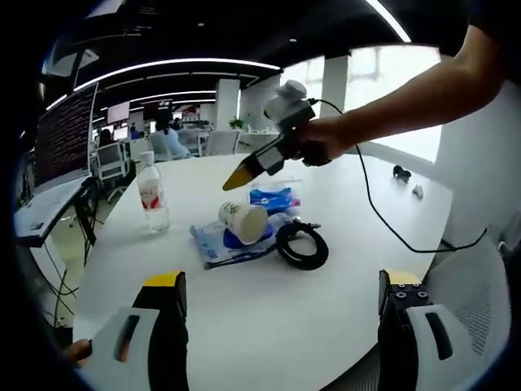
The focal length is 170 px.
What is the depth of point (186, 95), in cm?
507.1
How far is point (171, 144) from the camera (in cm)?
196.0
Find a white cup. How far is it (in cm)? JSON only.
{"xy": [245, 219], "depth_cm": 29.3}
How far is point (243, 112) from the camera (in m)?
6.204
